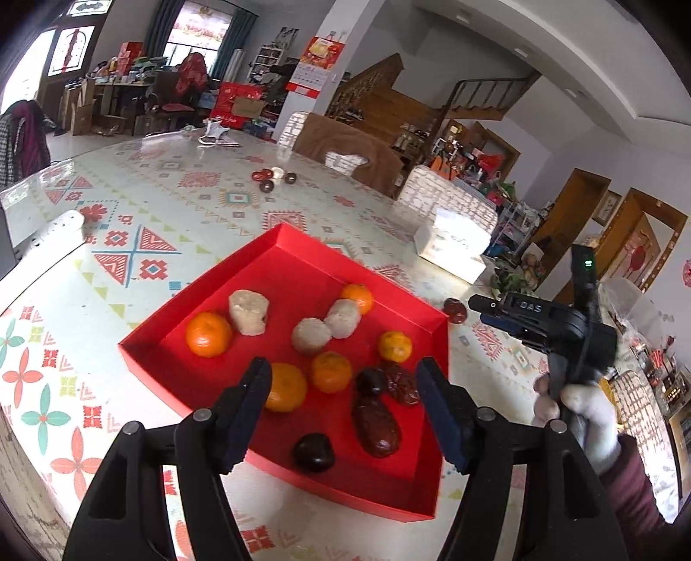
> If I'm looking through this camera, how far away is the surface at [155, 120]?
That's 2018 millimeters.
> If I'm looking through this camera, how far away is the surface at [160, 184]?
That's 328 millimeters.
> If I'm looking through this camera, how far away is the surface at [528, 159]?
That's 3554 millimeters.
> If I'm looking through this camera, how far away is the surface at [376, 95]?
That's 3466 millimeters.
